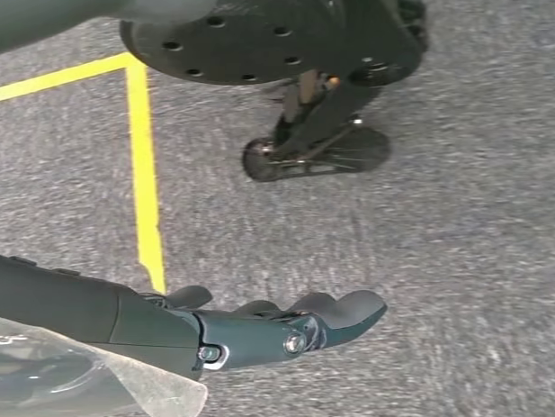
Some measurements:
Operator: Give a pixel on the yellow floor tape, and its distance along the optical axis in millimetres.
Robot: (x=142, y=174), 448 mm
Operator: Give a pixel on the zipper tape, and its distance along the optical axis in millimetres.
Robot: not in this picture
